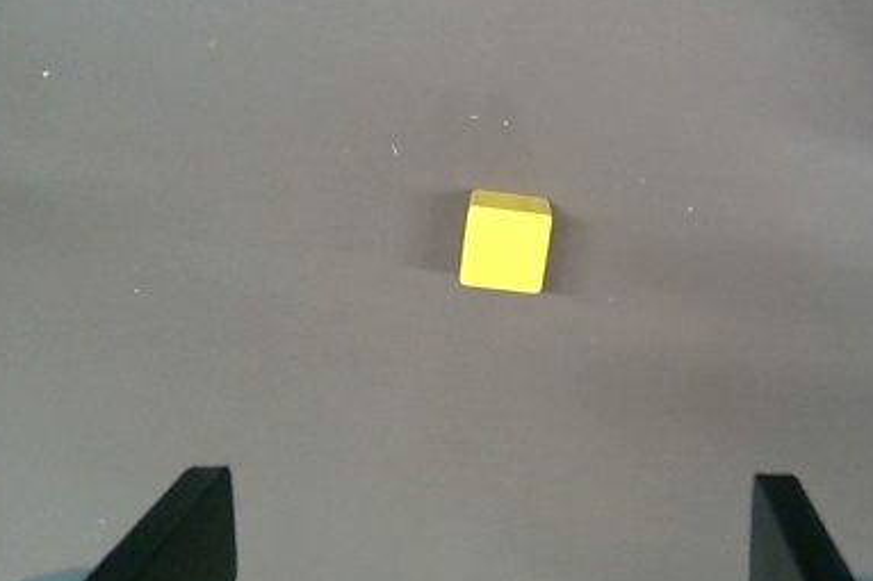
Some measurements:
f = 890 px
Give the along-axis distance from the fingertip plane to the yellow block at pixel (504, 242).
Approximately 36.5 centimeters.
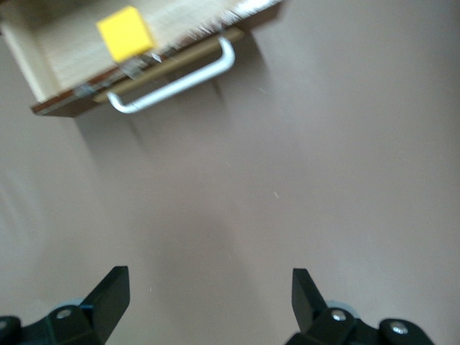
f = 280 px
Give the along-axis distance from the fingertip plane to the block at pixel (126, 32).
Approximately 19.1 centimeters.
